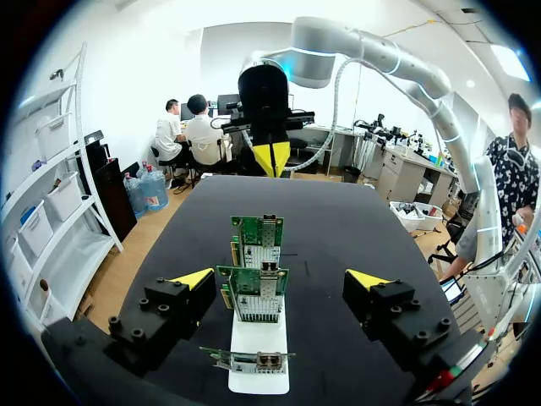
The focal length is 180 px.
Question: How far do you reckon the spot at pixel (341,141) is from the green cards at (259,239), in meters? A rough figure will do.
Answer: 2.80 meters.

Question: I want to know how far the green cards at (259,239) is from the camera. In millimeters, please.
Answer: 228 millimeters.

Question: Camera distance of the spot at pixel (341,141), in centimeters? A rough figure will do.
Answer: 259 centimeters.

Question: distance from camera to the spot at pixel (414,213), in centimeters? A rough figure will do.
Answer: 157 centimeters.

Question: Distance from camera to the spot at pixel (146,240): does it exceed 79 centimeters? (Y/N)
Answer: Y.

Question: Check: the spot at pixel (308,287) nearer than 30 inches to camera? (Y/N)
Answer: Y.

